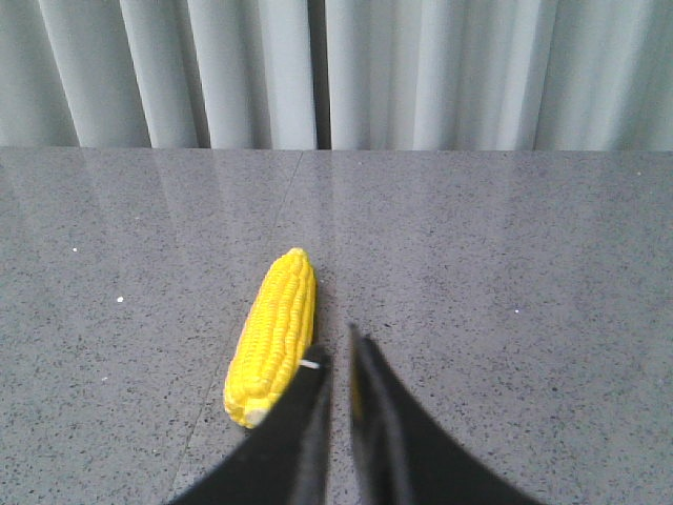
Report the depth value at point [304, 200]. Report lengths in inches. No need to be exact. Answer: 23 inches
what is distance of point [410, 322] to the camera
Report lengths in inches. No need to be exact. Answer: 16 inches
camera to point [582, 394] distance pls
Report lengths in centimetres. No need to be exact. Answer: 35 centimetres
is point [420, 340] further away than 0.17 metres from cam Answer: Yes
